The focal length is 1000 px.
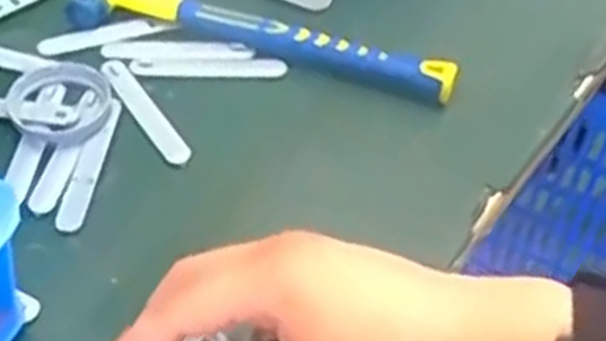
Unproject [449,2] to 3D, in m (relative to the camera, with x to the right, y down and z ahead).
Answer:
(0.106, -0.122, 0.727)

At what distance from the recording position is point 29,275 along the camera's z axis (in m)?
0.507

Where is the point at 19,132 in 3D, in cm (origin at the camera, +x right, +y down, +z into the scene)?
(-16.2, -2.2, 56.5)

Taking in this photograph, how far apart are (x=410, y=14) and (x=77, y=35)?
238mm

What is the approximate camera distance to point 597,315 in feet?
1.375

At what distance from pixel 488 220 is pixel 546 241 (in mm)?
801

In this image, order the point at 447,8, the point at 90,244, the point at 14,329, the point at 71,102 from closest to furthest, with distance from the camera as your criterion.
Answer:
the point at 14,329 < the point at 90,244 < the point at 71,102 < the point at 447,8

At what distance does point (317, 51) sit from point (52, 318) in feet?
0.736

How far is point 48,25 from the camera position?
2.081ft

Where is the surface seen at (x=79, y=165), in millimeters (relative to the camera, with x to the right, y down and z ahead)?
(-125, -3, 555)

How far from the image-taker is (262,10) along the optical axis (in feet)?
2.188

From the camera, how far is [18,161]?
55.9 centimetres

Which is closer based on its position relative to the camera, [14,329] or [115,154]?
[14,329]

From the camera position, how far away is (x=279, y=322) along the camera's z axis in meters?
0.411

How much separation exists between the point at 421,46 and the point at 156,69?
8.43 inches

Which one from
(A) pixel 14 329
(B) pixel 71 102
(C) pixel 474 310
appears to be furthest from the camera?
(B) pixel 71 102

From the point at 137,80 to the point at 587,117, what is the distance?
0.642 meters

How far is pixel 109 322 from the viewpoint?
512 mm

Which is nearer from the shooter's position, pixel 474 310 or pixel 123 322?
pixel 474 310

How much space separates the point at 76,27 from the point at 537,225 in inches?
32.42

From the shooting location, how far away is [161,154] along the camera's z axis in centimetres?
56.3

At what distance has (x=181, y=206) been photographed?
0.555 metres

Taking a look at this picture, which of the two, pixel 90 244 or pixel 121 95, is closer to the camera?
pixel 90 244
